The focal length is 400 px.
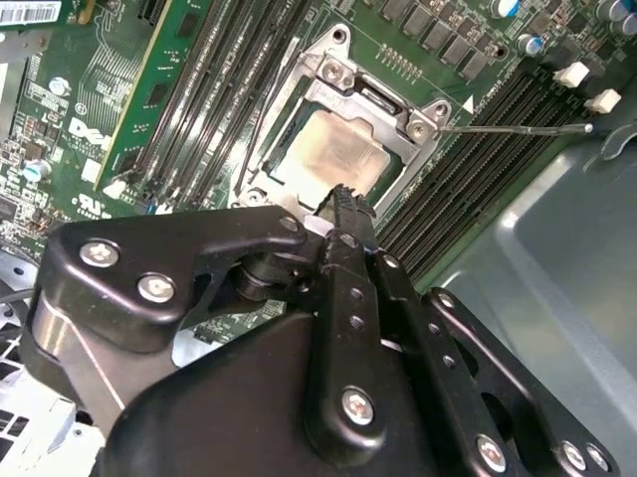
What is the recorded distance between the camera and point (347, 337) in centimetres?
7.6

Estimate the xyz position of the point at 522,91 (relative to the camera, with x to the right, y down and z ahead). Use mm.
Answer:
(91, -64, 173)

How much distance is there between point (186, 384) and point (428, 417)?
4.5cm

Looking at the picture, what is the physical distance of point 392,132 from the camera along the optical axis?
177 mm

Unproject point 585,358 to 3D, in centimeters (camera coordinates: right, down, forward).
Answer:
(9.5, 4.3, 13.7)

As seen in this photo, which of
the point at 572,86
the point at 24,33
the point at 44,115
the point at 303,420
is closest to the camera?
the point at 303,420

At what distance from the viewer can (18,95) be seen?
0.569 feet

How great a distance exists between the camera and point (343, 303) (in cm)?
8.6

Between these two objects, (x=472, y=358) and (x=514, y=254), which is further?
(x=514, y=254)

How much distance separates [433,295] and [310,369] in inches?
2.41

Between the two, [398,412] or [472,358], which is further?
[472,358]

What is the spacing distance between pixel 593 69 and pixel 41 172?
25.5 centimetres

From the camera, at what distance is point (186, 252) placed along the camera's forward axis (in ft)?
0.266

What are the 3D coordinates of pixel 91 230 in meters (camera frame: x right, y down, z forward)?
(-0.042, -0.001, 0.073)

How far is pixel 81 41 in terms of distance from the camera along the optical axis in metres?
0.163

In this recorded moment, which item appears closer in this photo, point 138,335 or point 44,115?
point 138,335

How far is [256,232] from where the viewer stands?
0.337 ft

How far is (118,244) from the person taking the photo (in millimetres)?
73

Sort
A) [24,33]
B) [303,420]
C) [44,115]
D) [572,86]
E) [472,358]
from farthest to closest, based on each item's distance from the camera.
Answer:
[44,115]
[572,86]
[24,33]
[472,358]
[303,420]

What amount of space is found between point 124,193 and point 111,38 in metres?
0.072

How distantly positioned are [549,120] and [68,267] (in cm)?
19.6

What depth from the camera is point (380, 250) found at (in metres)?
0.132
